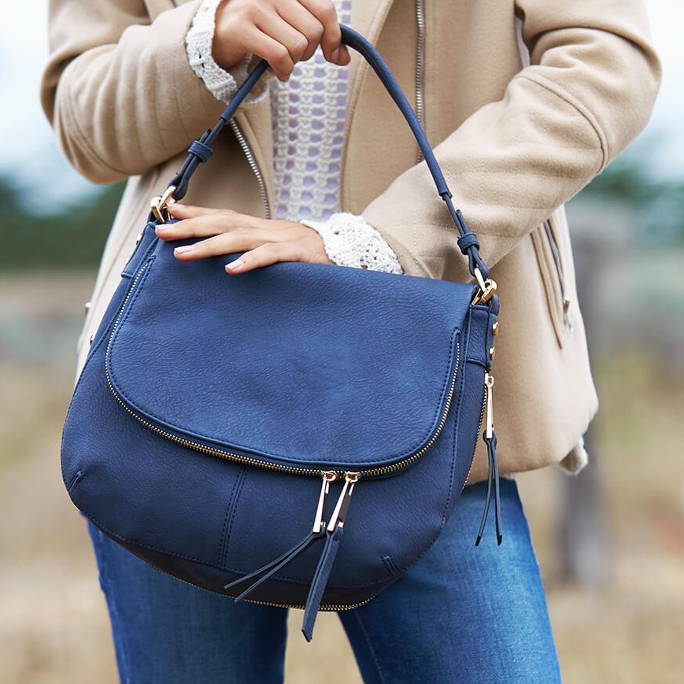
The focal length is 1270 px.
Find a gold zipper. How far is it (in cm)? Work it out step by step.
Location: (256, 460)
Endpoints: (109, 385), (423, 451)
Size in the image = √((423 − 109)² + (451 − 385)²) = 321 px
True size ≈ 24.8 cm
Depth = focal length × true size / size in the image = 1270 × 24.8 / 321 = 98.1 cm
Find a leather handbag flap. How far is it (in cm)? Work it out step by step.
Location: (289, 359)
Endpoints: (109, 346), (452, 368)
Size in the image = √((452 − 109)² + (368 − 346)²) = 344 px
True size ≈ 27.3 cm
Depth = focal length × true size / size in the image = 1270 × 27.3 / 344 = 100.8 cm
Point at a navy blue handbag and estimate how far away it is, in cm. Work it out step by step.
Location: (283, 412)
Endpoints: (75, 502), (496, 318)
Size in the image = √((496 − 75)² + (502 − 318)²) = 459 px
True size ≈ 36.1 cm
Depth = focal length × true size / size in the image = 1270 × 36.1 / 459 = 99.9 cm
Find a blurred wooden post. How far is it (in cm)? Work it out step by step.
Location: (589, 482)
Endpoints: (582, 586), (592, 223)
Size in the image = √((592 − 582)² + (586 − 223)²) = 363 px
True size ≈ 82.0 cm
Depth = focal length × true size / size in the image = 1270 × 82.0 / 363 = 286.9 cm
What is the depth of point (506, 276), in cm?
113.6
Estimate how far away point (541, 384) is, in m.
1.126
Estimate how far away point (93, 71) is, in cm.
119.1
